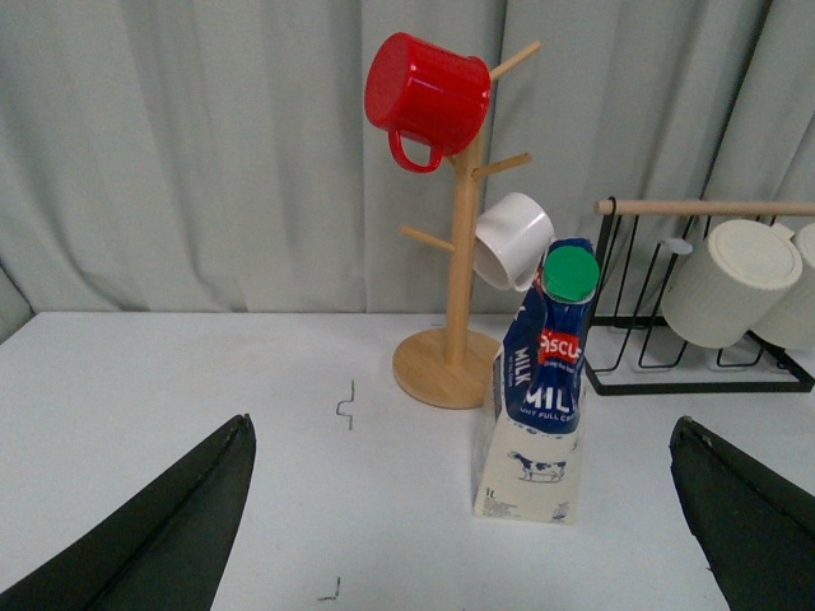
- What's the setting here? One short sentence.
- A white tabletop in front of light grey curtains.
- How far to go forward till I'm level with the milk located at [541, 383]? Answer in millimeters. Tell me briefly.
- Roughly 154 mm ahead of the tips.
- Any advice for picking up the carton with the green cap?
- Grip its sides gently, keep upright
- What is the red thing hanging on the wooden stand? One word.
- Mug
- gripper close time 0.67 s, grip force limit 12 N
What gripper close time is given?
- 0.67 s
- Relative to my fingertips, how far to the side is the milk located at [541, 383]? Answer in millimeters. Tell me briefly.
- Should be 68 mm to the right.
